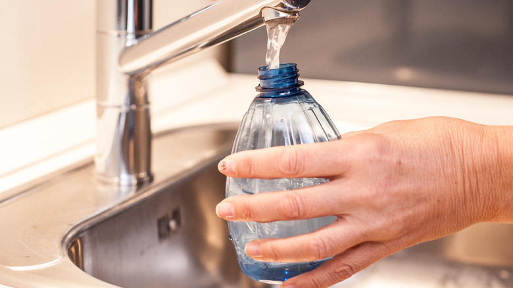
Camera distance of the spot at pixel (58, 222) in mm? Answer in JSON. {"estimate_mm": 764}
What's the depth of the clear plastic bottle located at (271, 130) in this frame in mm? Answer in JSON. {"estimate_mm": 673}
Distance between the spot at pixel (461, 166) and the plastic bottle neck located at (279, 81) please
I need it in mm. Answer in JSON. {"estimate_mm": 143}
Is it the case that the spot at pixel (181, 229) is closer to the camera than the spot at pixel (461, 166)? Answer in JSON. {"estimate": false}
